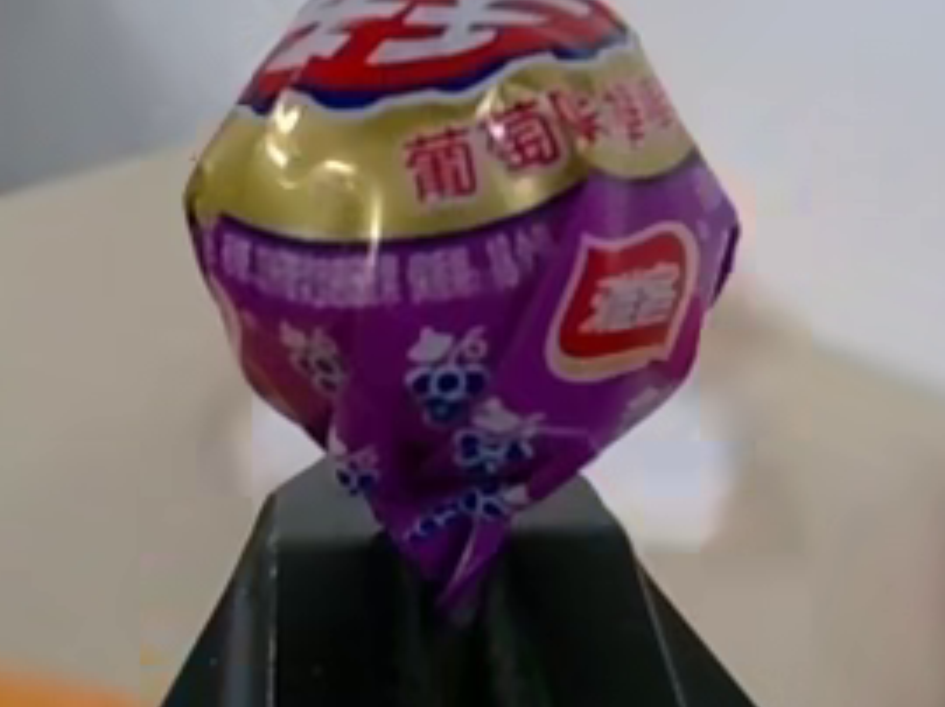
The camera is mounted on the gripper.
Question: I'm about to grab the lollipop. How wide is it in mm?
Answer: My estimate is 30mm.

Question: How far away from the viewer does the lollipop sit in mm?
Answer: I'd estimate 70mm.

